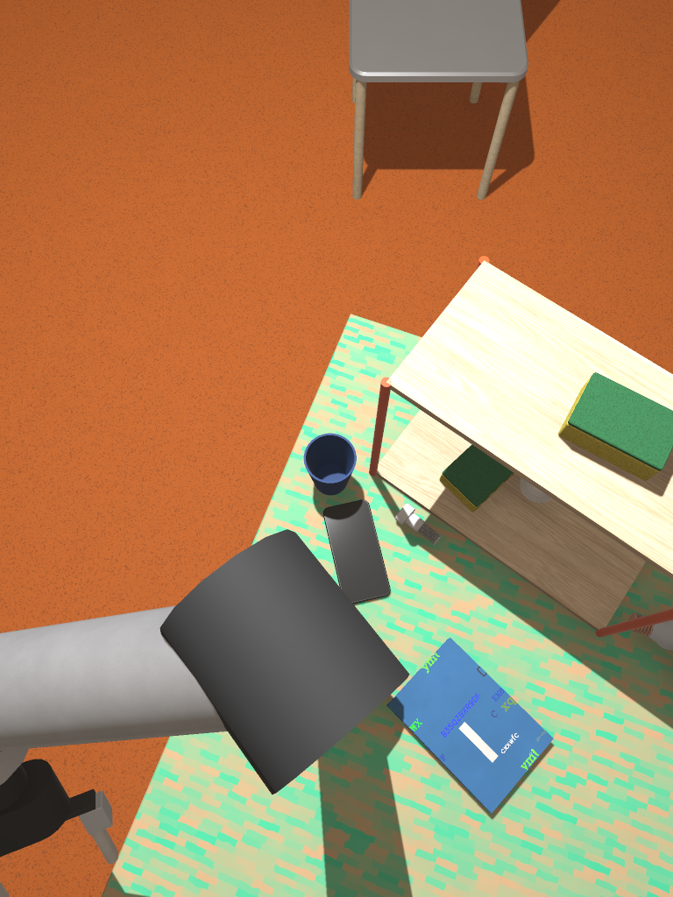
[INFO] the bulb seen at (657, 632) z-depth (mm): 966
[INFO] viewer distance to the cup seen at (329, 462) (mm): 1080
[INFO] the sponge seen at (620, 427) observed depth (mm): 713
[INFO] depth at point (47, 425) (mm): 1885
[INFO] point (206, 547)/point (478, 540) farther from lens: point (206, 547)
